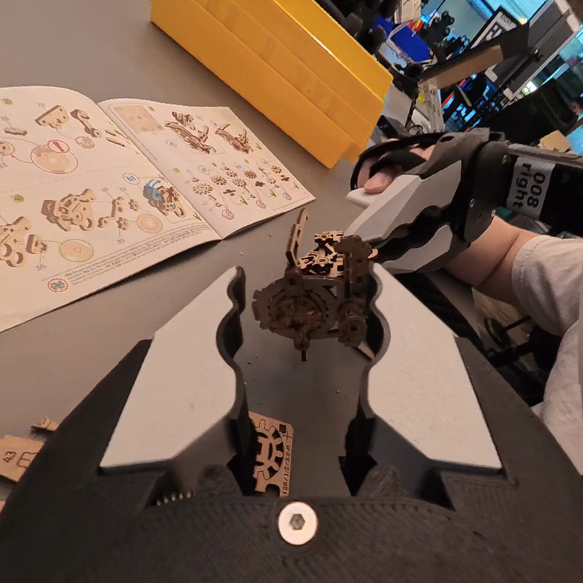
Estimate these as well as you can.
[request] What's the length of the vector from the surface at [111, 279] to the wooden model at [314, 295]? Round it. Tell me briefly.
[reply] Roughly 11 centimeters.
[request] How far would I have to move to get from the surface at [458, 286] to the surface at [307, 369] in a straight line? Round it. Tell me briefly.
[reply] Estimated: 33 centimeters.
[request] Using depth, how far is the surface at [243, 481] from the surface at [334, 354]? Round it. Tell me briefly.
[reply] Roughly 11 centimeters.
[request] the surface at [334, 354] or the wooden model at [314, 295] nearer to camera
Answer in a sentence.
[reply] Pretty sure it's the wooden model at [314, 295].
[request] The surface at [111, 279]: less than 8.3 centimeters from camera? True or false?
[reply] False.
